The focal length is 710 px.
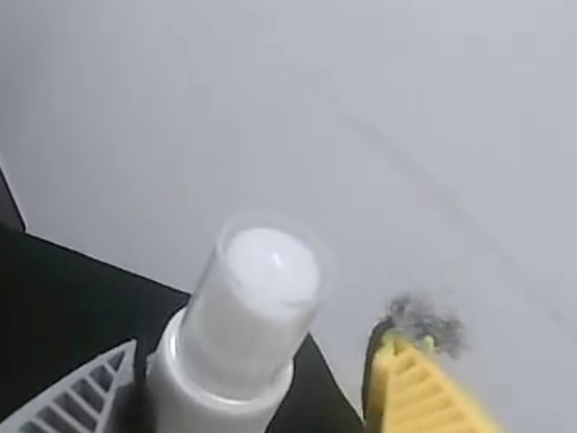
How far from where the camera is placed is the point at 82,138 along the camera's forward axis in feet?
3.905

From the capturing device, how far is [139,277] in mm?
674

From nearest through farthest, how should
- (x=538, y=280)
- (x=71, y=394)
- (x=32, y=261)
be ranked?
(x=71, y=394)
(x=32, y=261)
(x=538, y=280)

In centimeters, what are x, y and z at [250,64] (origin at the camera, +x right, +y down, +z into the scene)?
(-5.6, -22.7, 106.5)

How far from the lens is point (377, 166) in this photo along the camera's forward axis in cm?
95.2

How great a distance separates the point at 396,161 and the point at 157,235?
0.388 metres

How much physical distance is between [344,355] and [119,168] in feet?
1.587

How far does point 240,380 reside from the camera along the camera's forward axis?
115 millimetres

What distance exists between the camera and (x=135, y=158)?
1.134 metres

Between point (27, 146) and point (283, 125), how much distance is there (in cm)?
51.0

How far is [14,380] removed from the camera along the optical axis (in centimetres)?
42.0

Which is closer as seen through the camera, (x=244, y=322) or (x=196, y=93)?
(x=244, y=322)

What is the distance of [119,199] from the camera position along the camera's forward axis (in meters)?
1.134

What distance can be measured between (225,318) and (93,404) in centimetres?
2.4

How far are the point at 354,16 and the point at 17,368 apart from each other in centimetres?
72.9

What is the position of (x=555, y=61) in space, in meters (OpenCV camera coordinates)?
(0.311, -0.181, 0.872)

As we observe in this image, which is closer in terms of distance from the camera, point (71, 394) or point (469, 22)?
point (71, 394)

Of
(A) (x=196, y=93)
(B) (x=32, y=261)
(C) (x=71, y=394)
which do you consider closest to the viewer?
(C) (x=71, y=394)

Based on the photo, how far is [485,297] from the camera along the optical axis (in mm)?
874

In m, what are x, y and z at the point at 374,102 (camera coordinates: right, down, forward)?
(0.114, -0.153, 0.969)

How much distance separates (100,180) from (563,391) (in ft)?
2.444

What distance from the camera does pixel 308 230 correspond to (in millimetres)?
977

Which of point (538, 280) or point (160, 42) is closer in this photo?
point (538, 280)
